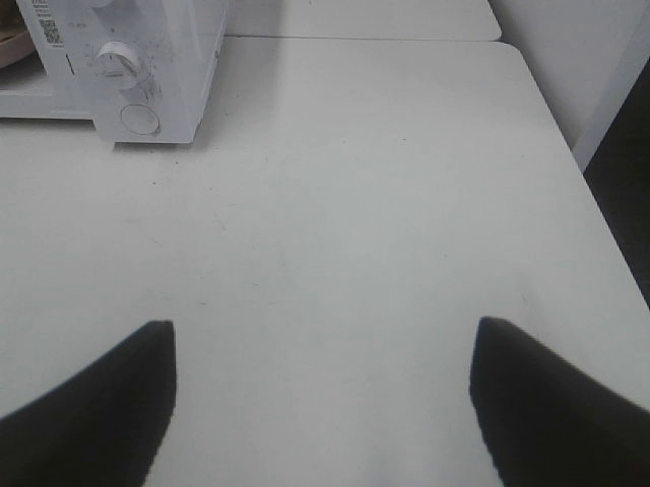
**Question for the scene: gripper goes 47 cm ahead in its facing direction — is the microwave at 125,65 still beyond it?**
Nope

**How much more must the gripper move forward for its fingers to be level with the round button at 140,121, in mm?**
402 mm

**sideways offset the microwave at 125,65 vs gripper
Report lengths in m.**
0.161 m to the left

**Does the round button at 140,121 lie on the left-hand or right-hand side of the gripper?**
Left

